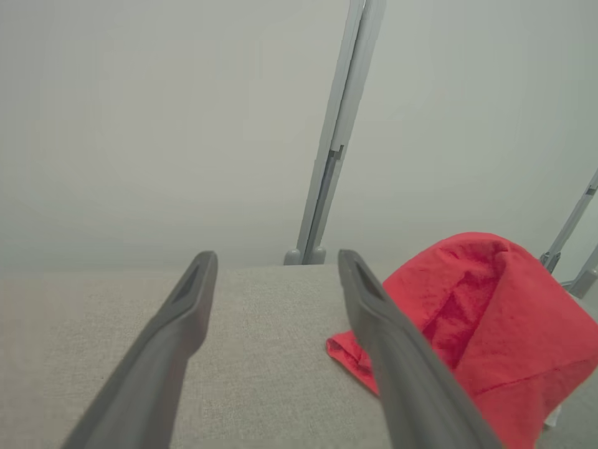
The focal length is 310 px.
Locate the garment and estimate the distance from the camera (cm). Write 'N/A' for anything that's not in the picture.
x=494, y=337, 23 cm
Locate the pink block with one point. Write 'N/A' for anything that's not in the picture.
N/A
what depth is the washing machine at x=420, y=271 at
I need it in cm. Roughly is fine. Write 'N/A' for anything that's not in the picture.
N/A
